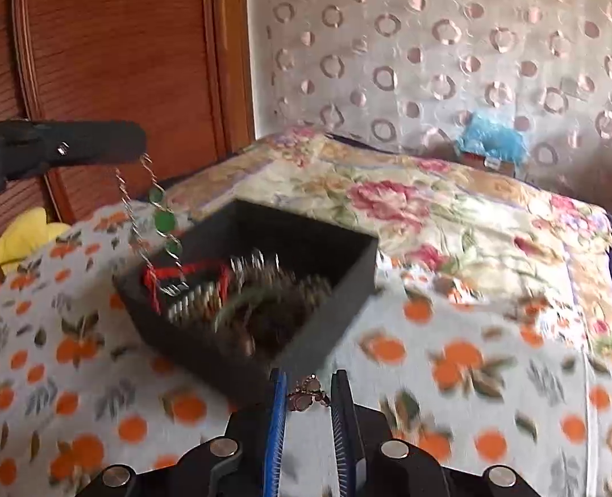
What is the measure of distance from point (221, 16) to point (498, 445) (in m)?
1.435

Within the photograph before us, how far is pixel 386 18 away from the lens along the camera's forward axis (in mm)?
1584

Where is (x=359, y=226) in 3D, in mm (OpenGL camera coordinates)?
(136, 56, -889)

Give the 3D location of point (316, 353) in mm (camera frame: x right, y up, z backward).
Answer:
(6, -59, -193)

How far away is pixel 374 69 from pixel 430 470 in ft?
6.765

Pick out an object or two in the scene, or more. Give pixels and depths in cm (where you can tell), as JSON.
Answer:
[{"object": "orange-print cloth", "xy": [480, 367], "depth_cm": 20.4}, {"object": "small reddish earring", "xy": [307, 394]}, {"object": "wooden headboard panel", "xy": [112, 24], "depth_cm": 74.5}, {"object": "black box", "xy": [310, 309]}]

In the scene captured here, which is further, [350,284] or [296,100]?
[296,100]

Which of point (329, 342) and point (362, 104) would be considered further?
point (362, 104)

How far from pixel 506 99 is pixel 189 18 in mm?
1552

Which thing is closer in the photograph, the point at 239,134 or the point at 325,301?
the point at 325,301

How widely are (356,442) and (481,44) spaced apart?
1986mm

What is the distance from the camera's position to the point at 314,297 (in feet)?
0.762

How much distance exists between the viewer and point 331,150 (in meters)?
1.336

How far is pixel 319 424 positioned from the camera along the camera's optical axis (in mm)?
179

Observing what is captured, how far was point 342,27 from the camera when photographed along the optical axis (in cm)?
171.9

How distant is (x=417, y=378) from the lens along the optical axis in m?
0.202

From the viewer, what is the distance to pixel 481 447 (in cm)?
15.7

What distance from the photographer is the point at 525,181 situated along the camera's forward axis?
1.614 meters
